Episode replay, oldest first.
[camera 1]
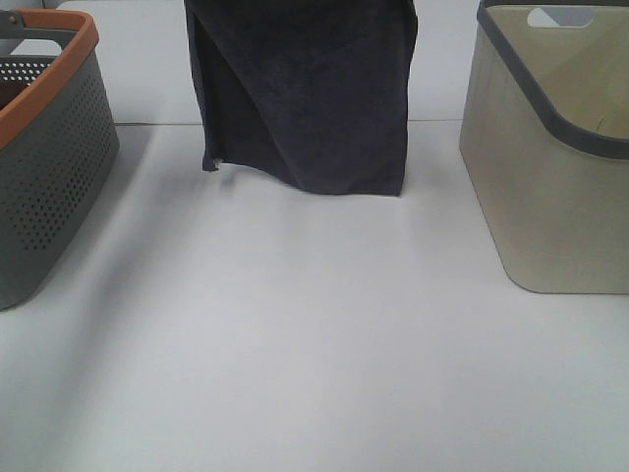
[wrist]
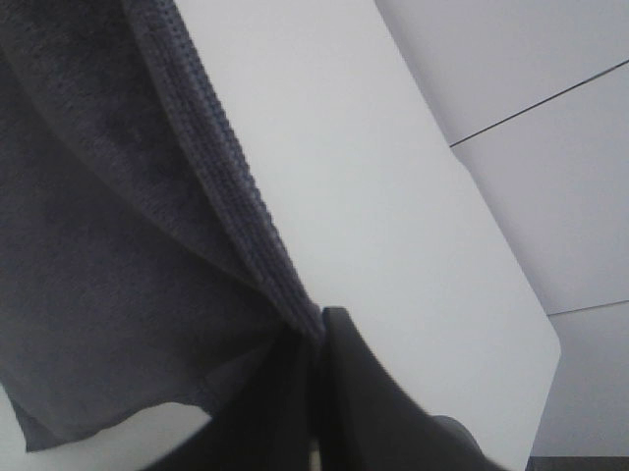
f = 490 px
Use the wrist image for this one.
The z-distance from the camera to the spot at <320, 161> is 20.7 inches.
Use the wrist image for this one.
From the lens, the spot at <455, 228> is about 26.2 inches away.
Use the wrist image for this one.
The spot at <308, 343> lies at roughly 3.9 inches from the camera.
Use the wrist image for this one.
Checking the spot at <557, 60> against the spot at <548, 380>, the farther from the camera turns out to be the spot at <548, 380>.
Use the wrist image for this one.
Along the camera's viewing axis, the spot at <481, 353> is 23.9 inches out.
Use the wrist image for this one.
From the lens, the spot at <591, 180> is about 24.5 inches away.
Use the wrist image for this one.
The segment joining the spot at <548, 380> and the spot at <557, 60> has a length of 17.0 inches.
